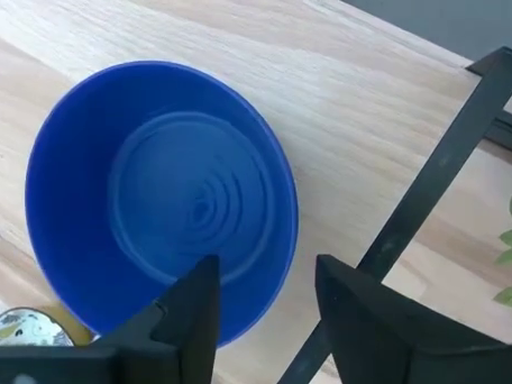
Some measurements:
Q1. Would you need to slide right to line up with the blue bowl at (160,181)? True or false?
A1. false

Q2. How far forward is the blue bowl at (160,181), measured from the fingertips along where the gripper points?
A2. 5.3 cm

